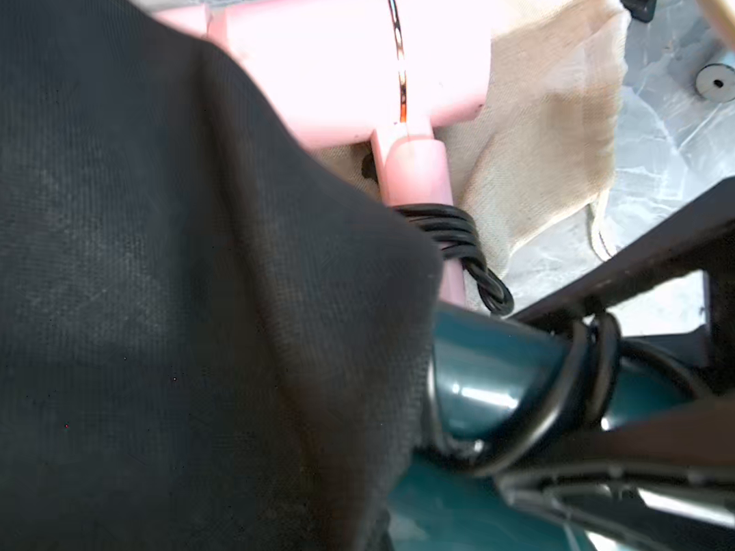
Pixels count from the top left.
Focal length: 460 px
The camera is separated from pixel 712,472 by 9.2 cm.
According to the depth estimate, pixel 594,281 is 13.9 cm from the camera.
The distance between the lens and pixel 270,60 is 18.6 cm.
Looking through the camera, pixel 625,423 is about 10.7 cm away.
